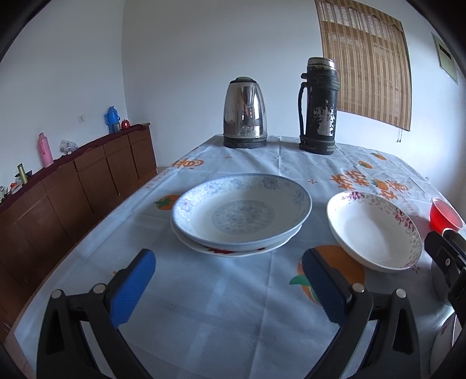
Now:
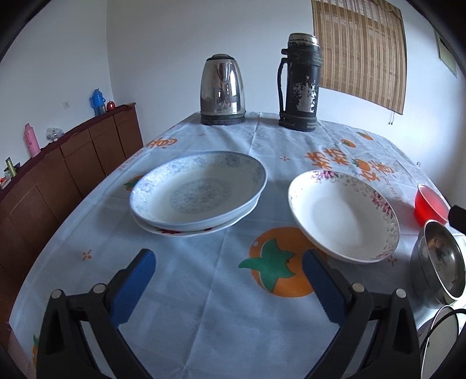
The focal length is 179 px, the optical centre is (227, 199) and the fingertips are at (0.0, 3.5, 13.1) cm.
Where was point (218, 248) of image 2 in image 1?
[267, 267]
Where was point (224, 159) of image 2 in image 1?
[261, 181]
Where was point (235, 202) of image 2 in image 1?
[283, 223]
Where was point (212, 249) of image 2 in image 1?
[261, 269]
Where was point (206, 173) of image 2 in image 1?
[244, 195]
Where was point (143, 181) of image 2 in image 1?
[182, 200]
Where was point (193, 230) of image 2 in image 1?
[247, 250]
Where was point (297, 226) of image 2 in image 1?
[338, 244]
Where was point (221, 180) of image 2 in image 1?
[261, 202]
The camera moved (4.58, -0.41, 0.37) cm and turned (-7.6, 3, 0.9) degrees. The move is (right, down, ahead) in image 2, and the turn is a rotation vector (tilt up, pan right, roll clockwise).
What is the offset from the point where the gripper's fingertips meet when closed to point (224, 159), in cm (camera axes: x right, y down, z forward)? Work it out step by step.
In image 1: (261, 181)
Lens distortion: small
With the camera's turn undone = (261, 181) rotated by (7.6, -3, -0.9) degrees = (252, 156)
Parallax in x = 252 - 224 = 28 px
Pixels from centre = 252 - 227 = 25 px
Depth = (focal length × move right - pixels from centre × move ahead) / parallax = (179 × 4.58 - 25 × 0.37) / 28 = (819.82 - 9.25) / 28 = 810.57 / 28 = 28.9 cm
Right of the camera ≈ -0.6 cm
Down from the camera ≈ -6.7 cm
Offset = (right, down, depth) - fingertips = (-0.6, -6.7, 28.9) - (0.0, 3.5, 13.1) = (-0.6, -10.2, 15.8) cm
Between the fingers? no
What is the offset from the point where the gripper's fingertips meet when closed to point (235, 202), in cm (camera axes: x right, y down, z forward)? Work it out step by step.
In image 1: (283, 223)
Lens distortion: small
With the camera's turn undone = (283, 223) rotated by (7.6, -3, -0.9) degrees = (273, 198)
Parallax in x = 273 - 235 = 38 px
Pixels from centre = 273 - 227 = 46 px
Depth = (focal length × move right - pixels from centre × move ahead) / parallax = (179 × 4.58 - 46 × 0.37) / 38 = (819.82 - 17.02) / 38 = 802.8 / 38 = 21.1 cm
Right of the camera = (x - centre x) × depth / focal length = (235 - 227) × 21.1 / 179 = 0.9 cm
Down from the camera = (y - centre y) × depth / focal length = (202 - 199) × 21.1 / 179 = 0.4 cm
Offset = (right, down, depth) - fingertips = (0.9, 0.4, 21.1) - (0.0, 3.5, 13.1) = (0.9, -3.1, 8.0) cm
Between the fingers? no
